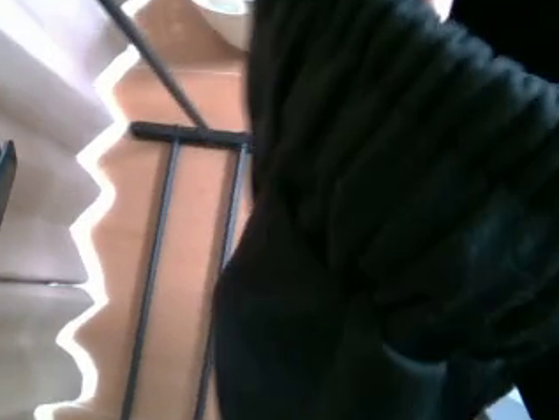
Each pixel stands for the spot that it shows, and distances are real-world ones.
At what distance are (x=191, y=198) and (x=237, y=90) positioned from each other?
0.293 meters

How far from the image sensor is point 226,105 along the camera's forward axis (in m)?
1.429

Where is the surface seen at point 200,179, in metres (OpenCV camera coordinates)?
(-0.200, -0.077, 1.429)

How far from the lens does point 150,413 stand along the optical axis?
1.354 meters

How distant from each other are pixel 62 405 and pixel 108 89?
0.771 meters

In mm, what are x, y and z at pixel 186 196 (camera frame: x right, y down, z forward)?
(-235, -32, 1427)

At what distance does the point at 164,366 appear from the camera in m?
1.373

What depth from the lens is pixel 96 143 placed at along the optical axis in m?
1.357

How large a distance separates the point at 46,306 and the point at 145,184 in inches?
15.73

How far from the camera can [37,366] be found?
1.203 m

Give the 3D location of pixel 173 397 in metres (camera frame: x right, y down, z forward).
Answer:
(-0.252, 0.445, 1.359)

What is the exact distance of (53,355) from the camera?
1261mm

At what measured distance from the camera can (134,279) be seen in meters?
1.415

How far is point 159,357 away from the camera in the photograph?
1377 millimetres

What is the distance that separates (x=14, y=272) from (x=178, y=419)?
542 mm

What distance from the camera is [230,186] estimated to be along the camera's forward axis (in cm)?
141.3
